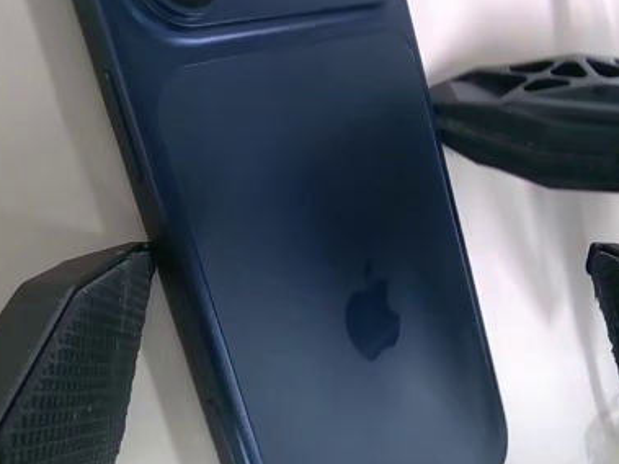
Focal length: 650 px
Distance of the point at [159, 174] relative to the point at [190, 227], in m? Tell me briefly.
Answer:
Measured point to point, the point at [190, 227] and the point at [159, 174] are 0.009 meters apart.
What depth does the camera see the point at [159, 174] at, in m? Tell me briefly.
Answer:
The point at [159, 174] sits 0.095 meters from the camera.
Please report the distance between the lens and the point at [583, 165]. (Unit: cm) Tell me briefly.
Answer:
The distance from the camera to the point at [583, 165] is 15.1 centimeters.
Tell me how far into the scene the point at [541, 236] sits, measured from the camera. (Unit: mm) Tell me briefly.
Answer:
The camera sees the point at [541, 236] at a depth of 194 millimeters.
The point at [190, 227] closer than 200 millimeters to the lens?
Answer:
yes
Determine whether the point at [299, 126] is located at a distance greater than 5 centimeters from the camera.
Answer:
yes
